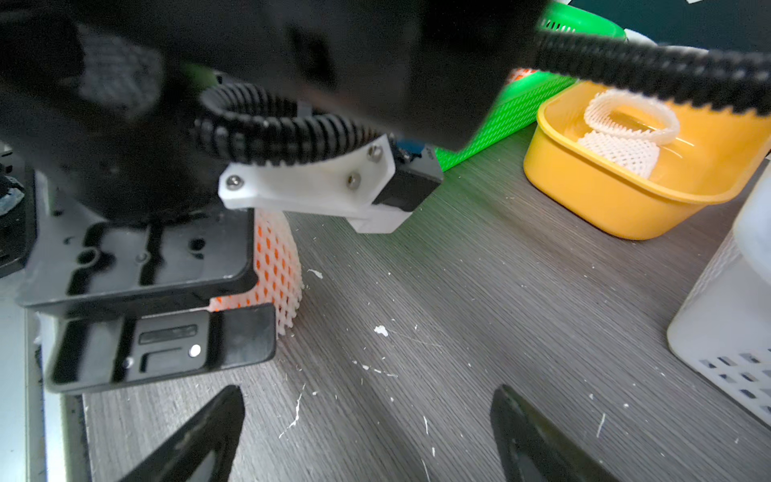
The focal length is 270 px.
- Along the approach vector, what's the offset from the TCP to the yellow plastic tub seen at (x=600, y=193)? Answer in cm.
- About 17.4 cm.
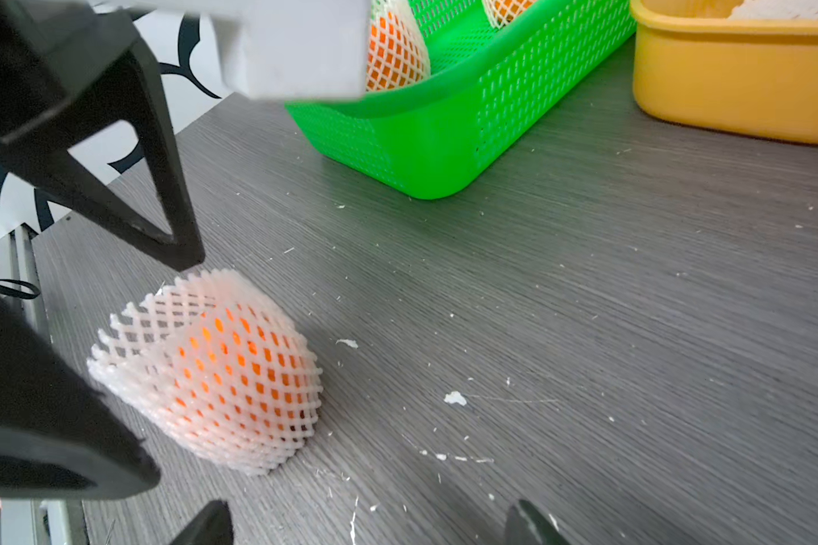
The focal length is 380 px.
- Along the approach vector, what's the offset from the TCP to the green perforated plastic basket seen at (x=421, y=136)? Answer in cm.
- About 18.6 cm.
